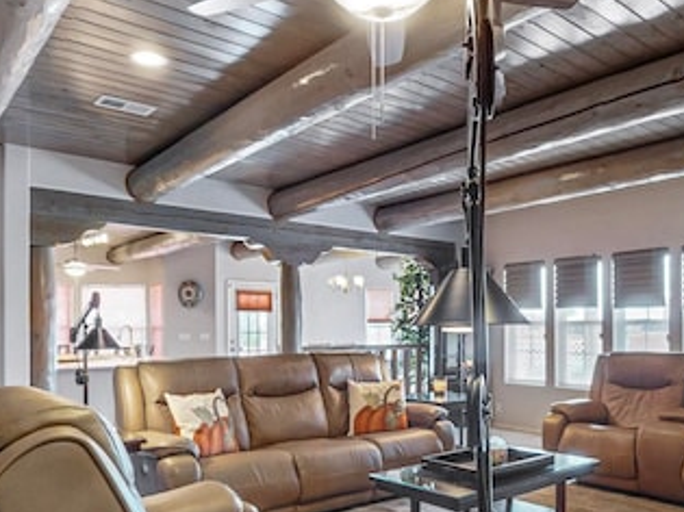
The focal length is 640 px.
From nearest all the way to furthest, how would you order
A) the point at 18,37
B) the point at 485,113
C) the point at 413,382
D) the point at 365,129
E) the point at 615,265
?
the point at 485,113 → the point at 18,37 → the point at 365,129 → the point at 615,265 → the point at 413,382

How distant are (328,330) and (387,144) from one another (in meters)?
6.07

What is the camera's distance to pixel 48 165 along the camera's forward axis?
525 cm

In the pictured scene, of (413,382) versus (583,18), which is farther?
(413,382)

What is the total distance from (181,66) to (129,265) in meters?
8.04

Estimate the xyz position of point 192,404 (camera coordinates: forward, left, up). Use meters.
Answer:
(3.81, 0.90, -0.91)

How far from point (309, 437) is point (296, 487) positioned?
23.6 inches

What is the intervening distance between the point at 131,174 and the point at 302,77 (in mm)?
2643

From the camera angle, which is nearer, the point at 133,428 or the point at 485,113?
the point at 485,113

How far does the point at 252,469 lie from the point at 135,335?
26.6 ft

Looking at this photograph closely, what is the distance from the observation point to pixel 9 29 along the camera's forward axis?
2710 millimetres

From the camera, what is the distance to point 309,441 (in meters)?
4.16

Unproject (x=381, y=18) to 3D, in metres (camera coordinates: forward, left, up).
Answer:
(2.09, -0.13, 0.73)

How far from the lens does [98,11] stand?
3.11m

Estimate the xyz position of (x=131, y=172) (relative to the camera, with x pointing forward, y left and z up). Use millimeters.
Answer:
(5580, 1770, 674)

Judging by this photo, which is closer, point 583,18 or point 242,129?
point 583,18

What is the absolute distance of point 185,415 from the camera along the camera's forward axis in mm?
3742

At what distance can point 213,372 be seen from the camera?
4185mm

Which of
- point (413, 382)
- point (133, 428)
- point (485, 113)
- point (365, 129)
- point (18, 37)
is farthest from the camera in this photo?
point (413, 382)

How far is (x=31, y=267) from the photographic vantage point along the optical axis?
16.8ft

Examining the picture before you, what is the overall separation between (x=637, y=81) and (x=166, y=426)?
336 centimetres

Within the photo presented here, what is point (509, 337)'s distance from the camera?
7.42 m

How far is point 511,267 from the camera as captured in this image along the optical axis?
24.3ft
